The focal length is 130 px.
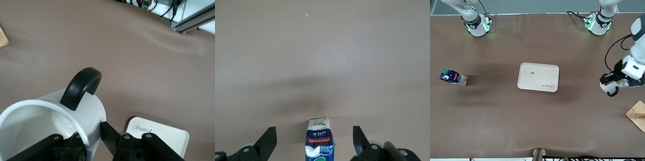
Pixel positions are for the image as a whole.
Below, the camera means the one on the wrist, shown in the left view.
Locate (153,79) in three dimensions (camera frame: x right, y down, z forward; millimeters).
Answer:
(190, -8, 551)

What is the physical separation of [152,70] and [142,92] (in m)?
0.104

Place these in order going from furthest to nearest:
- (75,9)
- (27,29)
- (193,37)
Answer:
(193,37) > (75,9) > (27,29)

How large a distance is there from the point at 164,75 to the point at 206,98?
0.258 meters

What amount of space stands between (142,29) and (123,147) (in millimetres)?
524

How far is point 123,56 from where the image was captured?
52.0cm

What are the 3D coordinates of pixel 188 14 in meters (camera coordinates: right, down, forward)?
(0.363, -0.308, 0.590)

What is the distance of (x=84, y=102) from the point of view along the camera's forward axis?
0.134 metres

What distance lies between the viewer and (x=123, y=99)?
1.722 feet

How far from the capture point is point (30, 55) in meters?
0.445

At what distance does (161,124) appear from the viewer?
564 millimetres

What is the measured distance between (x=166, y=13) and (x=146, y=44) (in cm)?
17.7

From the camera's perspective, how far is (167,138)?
1.882ft

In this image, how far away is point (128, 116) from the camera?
532mm

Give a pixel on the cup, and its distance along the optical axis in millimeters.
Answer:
(50, 120), 178 millimeters

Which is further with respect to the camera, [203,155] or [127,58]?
[203,155]

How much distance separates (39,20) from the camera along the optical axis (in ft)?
1.469

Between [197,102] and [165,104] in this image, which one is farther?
[197,102]
